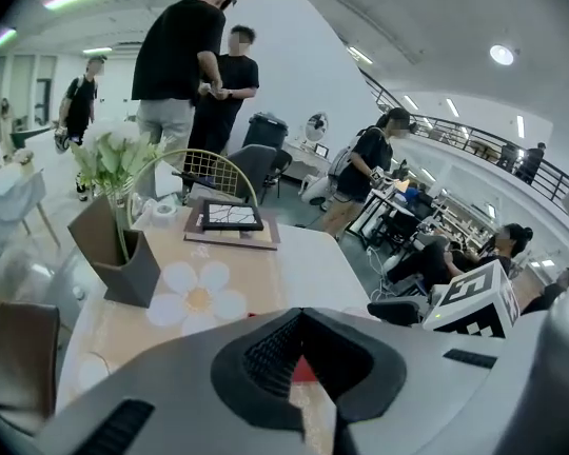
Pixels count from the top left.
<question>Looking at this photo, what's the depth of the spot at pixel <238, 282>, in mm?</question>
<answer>The camera is separated from the spot at pixel <238, 282> by 311 millimetres.</answer>
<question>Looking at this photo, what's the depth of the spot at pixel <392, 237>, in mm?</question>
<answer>The camera is separated from the spot at pixel <392, 237> by 2203 millimetres.</answer>
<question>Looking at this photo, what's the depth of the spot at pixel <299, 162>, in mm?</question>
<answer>The camera is separated from the spot at pixel <299, 162> by 3073 millimetres.</answer>
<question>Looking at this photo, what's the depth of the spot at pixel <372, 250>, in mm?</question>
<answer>The camera is separated from the spot at pixel <372, 250> by 2050 millimetres.</answer>
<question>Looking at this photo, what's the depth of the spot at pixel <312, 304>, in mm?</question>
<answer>The camera is separated from the spot at pixel <312, 304> by 321 millimetres.</answer>
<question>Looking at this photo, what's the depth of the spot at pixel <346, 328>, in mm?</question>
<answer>The camera is separated from the spot at pixel <346, 328> by 71 millimetres.</answer>
